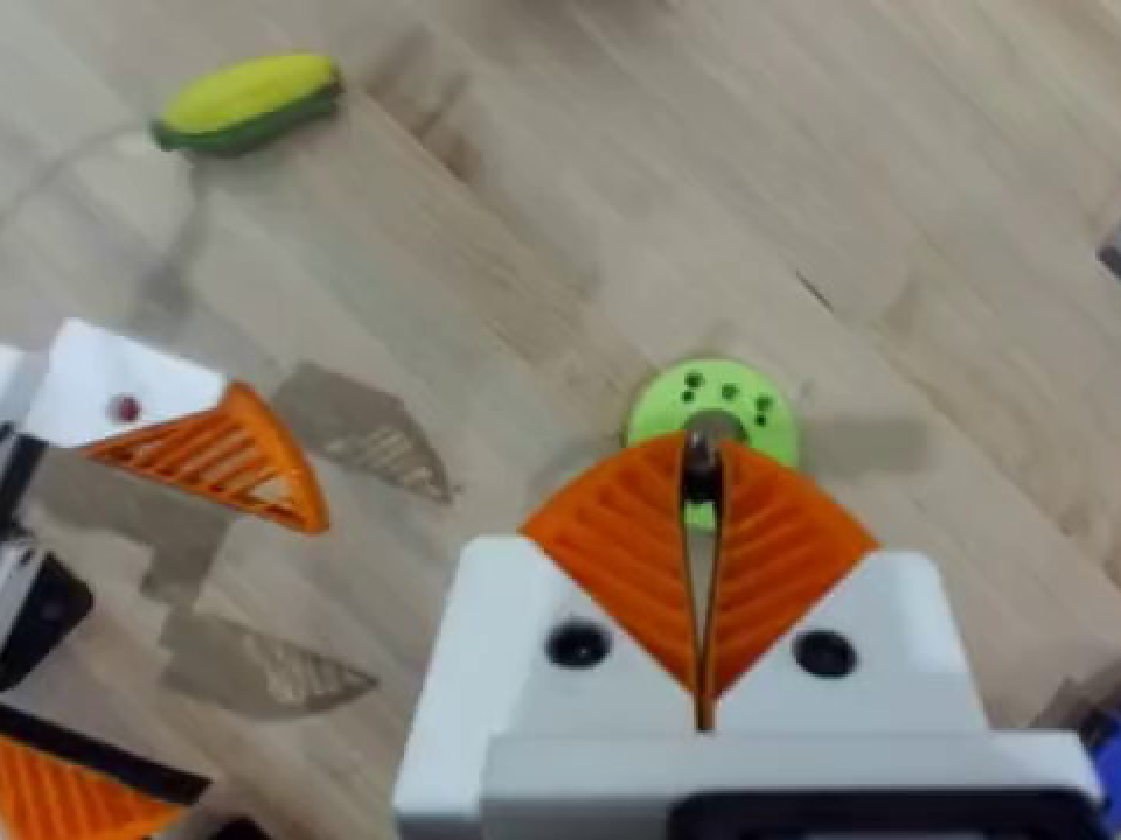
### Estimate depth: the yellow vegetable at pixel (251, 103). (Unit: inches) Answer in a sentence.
The yellow vegetable at pixel (251, 103) lies at roughly 16.5 in from the camera.

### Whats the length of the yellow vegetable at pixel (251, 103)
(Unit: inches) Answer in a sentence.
At full length, the yellow vegetable at pixel (251, 103) measures close to 3.9 in.

